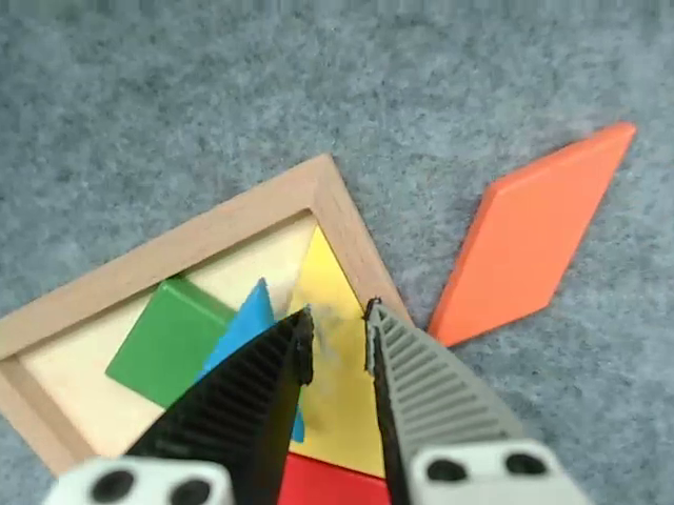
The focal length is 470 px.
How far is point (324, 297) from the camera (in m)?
0.13
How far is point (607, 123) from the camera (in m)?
0.12
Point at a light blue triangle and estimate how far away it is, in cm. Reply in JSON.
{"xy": [250, 325], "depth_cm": 12.5}
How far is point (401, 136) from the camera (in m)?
0.12
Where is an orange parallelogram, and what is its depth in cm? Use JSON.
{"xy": [532, 230], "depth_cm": 12.0}
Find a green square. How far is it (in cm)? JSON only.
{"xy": [167, 339], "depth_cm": 13.1}
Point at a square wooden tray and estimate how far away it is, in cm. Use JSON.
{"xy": [211, 225], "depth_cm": 12.1}
